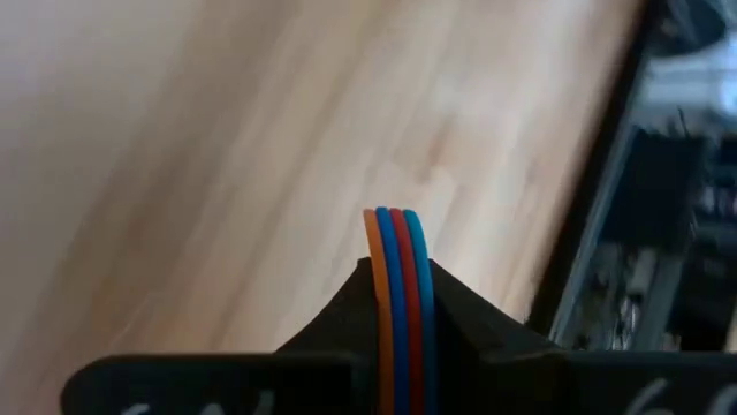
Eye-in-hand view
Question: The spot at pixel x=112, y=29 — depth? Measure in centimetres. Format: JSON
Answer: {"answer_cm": 9.3}

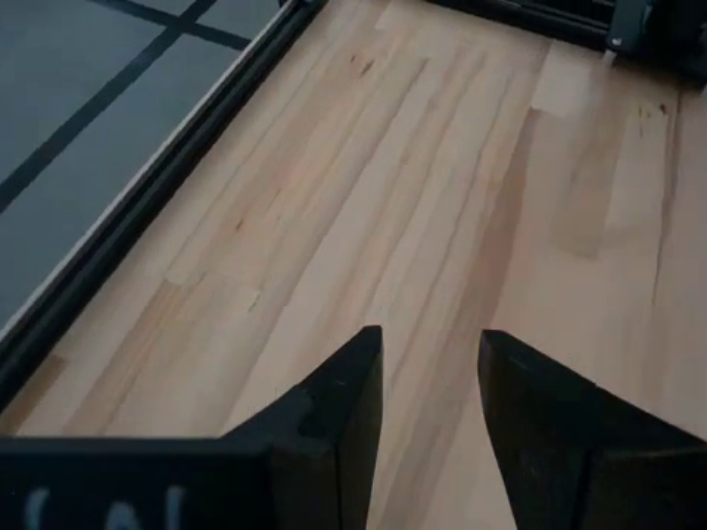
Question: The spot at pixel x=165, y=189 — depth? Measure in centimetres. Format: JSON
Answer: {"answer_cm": 39.8}

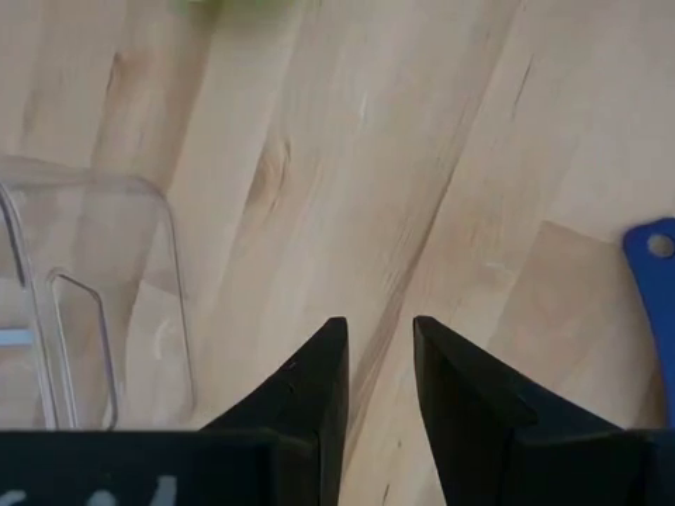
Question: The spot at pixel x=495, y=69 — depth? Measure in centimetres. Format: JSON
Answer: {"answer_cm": 20.5}

